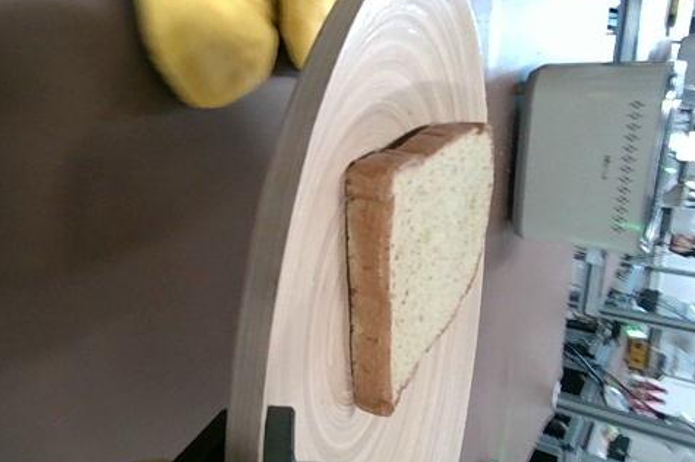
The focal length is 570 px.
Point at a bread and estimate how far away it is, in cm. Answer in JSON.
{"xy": [417, 196], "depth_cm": 22.5}
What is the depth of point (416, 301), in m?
0.244
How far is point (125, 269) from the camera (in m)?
0.277
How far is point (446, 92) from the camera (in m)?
0.272
